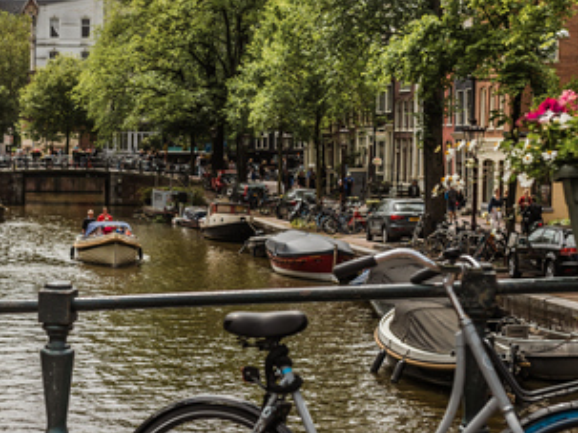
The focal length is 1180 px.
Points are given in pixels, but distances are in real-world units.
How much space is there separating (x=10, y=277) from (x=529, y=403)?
35.7 meters

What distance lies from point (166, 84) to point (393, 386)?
45.1m

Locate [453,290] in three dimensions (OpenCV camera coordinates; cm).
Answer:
(53, 24, 392)

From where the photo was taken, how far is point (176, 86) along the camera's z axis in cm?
6424

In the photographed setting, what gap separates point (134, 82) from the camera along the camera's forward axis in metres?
64.5

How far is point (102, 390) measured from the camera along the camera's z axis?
65.4ft

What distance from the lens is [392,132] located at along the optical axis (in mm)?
74327

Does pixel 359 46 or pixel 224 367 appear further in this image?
pixel 359 46

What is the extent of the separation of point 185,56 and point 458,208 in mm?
21161

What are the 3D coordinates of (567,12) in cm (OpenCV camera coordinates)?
(574, -422, 2511)

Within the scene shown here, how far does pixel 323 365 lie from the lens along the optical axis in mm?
22717

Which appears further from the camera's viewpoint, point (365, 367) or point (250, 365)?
point (365, 367)

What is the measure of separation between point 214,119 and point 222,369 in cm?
4554

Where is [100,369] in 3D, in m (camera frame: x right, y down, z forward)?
(-3.52, 2.84, 21.73)

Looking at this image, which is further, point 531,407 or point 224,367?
point 224,367

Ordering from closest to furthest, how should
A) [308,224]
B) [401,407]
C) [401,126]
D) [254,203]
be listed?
[401,407]
[308,224]
[254,203]
[401,126]

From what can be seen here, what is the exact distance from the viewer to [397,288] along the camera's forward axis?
4138mm

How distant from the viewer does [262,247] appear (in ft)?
143

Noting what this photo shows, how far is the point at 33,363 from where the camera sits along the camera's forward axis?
22.8 meters

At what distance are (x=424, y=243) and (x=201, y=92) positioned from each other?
30.7m

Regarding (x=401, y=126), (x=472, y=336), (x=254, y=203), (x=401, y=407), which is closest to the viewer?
(x=472, y=336)

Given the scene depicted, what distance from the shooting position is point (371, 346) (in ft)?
81.3

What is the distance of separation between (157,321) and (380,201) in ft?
63.1
